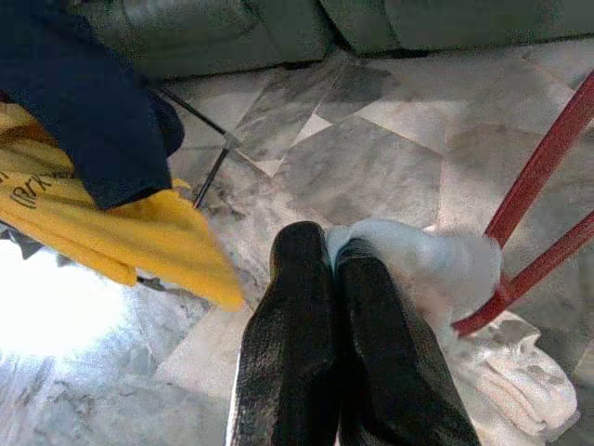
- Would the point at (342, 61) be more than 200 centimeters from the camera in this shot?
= no
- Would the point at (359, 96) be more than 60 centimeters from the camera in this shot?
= yes
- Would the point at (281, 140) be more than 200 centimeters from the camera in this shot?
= no
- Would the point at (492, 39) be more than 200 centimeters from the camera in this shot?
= no
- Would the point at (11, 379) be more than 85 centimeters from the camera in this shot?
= yes
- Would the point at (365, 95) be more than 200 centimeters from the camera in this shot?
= no
